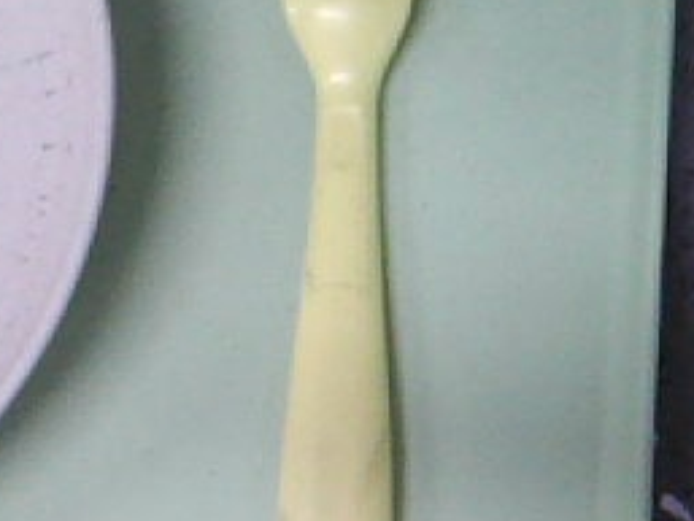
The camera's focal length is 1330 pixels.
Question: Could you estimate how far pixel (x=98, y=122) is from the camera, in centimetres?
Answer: 24.6

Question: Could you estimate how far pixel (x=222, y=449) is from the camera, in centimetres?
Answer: 26.3

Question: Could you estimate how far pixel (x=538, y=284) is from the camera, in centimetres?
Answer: 26.0

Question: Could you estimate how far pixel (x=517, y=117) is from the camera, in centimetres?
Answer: 26.5

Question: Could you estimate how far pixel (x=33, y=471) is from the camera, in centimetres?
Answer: 26.6

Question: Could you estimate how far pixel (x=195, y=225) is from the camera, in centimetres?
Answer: 27.0

